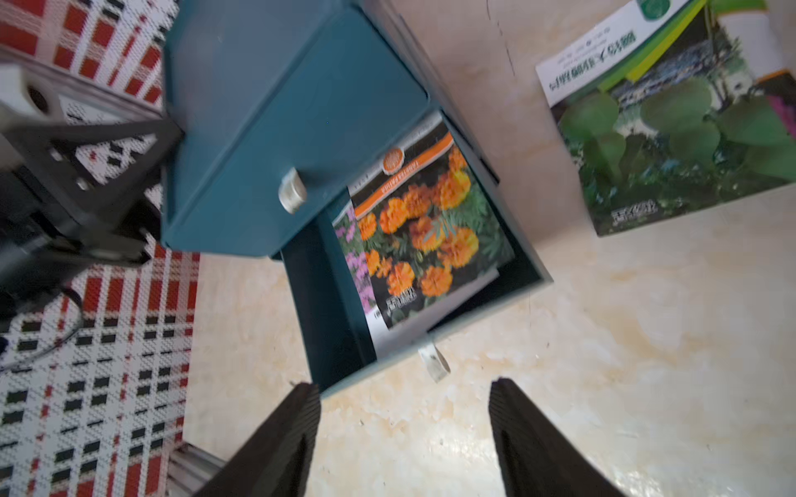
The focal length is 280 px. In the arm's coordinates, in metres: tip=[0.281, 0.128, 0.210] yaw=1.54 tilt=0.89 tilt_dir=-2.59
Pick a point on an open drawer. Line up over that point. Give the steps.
Open drawer: pixel (328, 301)
Going straight down, the gripper lands at: (524, 351)
Offset right in the image ~ -0.144 m
Offset up in the image ~ 0.042 m
Image right, in the arm's axes = (cos(yaw), sin(yaw)) = (cos(1.54), sin(1.54)) = (0.031, 1.000)
Image up, in the arm's axes = (-sin(yaw), cos(yaw)) = (-1.000, 0.031)
Move = offset right * image right + offset up * image up = -0.144 * (0.031, 1.000) + 0.042 * (-1.000, 0.031) = (-0.046, -0.143) m
Goal = tip + move = (0.281, 0.128) + (-0.046, -0.143) = (0.235, -0.015) m
Distance to move = sqrt((-0.046)**2 + (-0.143)**2) = 0.150 m
Already lined up (within 0.02 m)? 0.150 >= 0.02, so no
